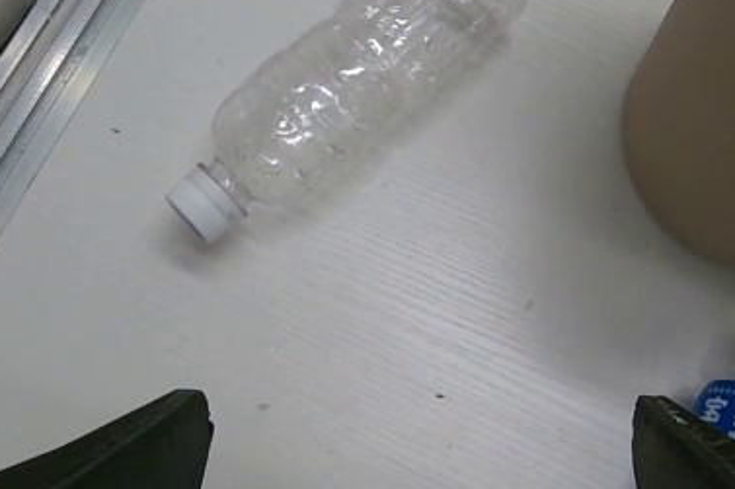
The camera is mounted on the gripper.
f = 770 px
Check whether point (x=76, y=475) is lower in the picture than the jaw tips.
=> Yes.
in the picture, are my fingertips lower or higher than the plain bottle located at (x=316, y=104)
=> In the picture, the fingertips appear lower than the plain bottle located at (x=316, y=104).
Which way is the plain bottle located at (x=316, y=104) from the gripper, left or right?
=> I'm going with left.
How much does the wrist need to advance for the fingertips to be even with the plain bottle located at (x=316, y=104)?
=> Close to 8.8 in.
